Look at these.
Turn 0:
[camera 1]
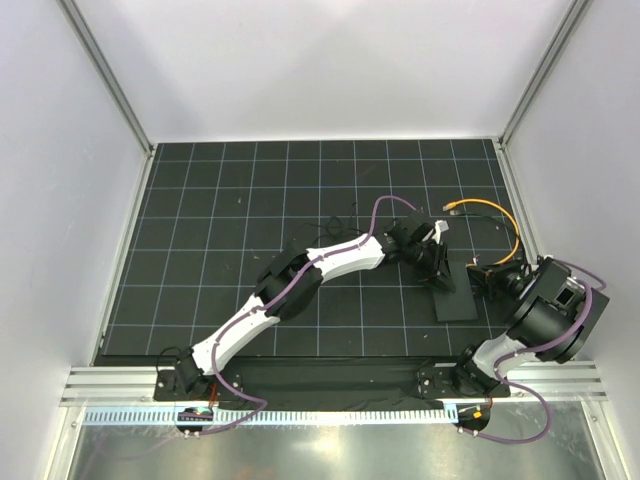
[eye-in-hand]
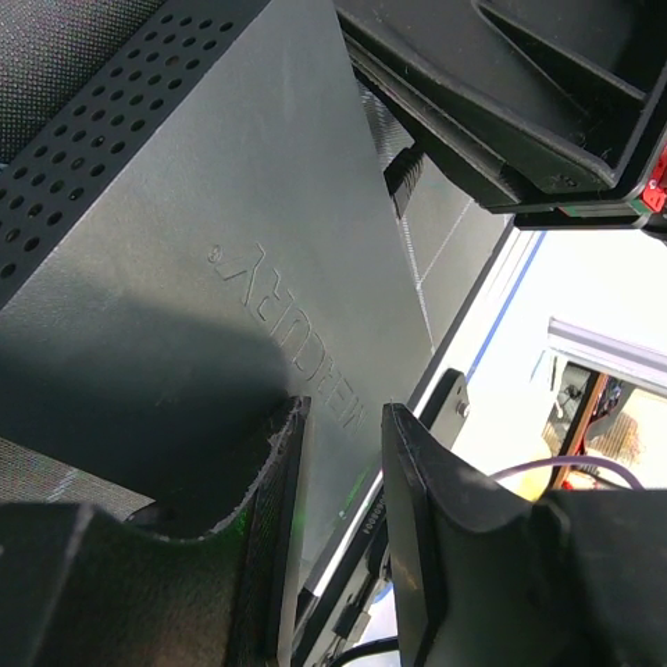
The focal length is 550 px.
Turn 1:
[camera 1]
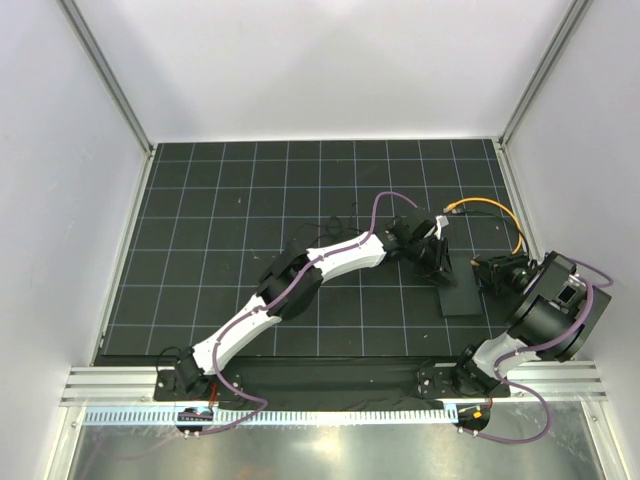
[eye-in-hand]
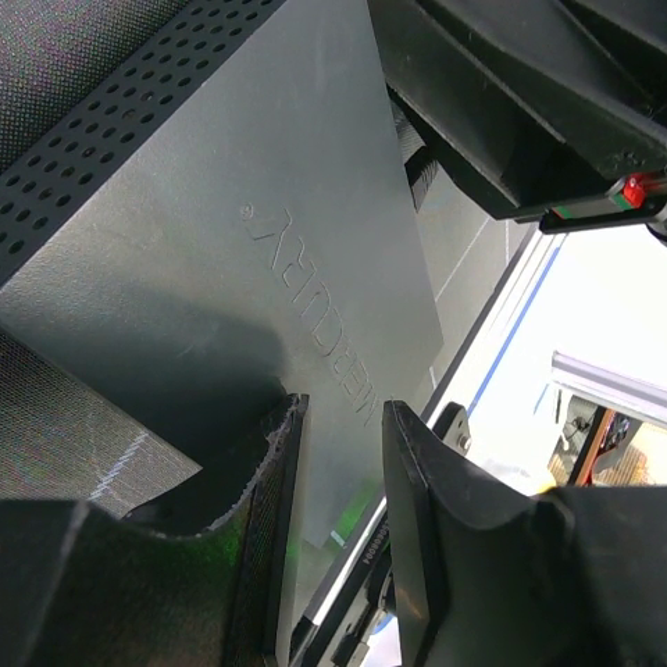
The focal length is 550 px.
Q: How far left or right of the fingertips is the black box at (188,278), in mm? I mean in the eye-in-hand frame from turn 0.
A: left: 27
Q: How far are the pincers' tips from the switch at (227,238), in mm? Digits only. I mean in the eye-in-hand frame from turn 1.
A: 59
